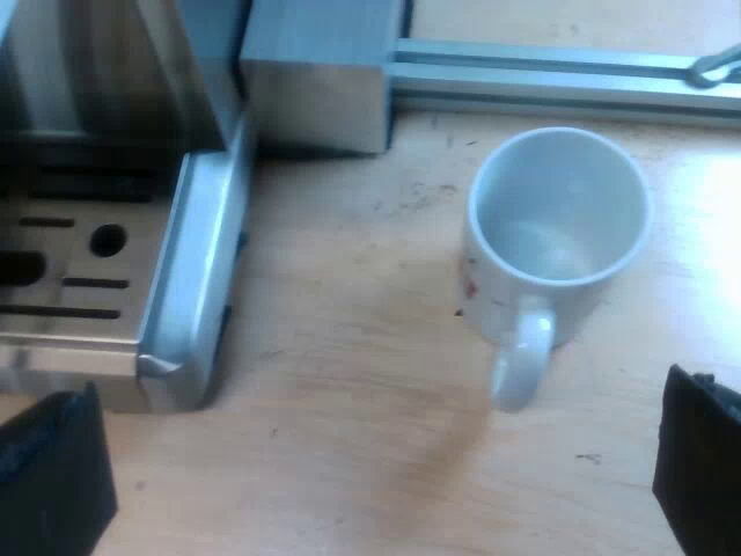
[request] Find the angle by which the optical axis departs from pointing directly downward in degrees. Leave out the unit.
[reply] 24
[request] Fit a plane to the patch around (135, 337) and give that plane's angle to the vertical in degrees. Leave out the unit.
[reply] 88
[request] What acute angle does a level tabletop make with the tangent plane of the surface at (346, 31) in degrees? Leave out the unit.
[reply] 3
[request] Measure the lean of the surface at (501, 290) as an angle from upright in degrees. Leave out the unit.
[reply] 1
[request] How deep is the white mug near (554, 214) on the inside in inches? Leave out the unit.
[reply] 4
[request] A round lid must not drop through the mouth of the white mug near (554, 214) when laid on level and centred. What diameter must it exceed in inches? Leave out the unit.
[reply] 3
